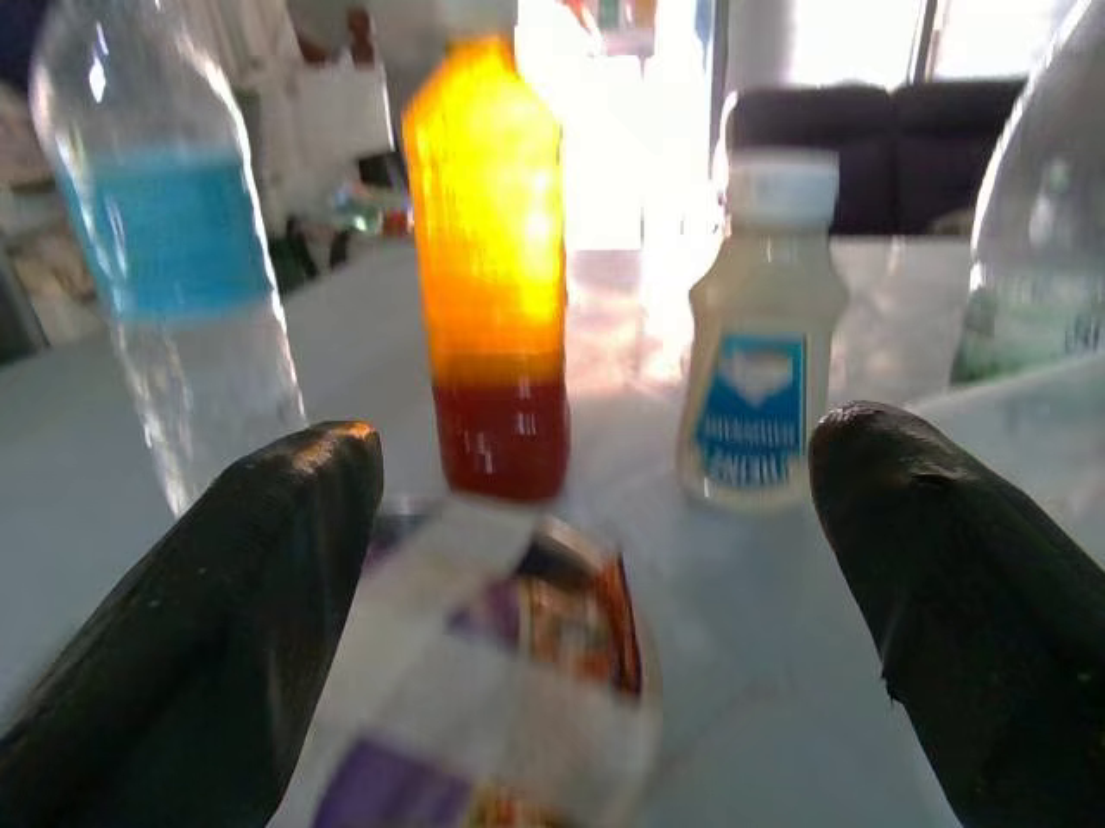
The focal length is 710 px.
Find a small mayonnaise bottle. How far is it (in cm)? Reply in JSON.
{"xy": [769, 302], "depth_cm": 25.9}
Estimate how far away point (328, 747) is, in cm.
15.9
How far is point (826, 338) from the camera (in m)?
0.269
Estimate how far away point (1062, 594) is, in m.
0.058
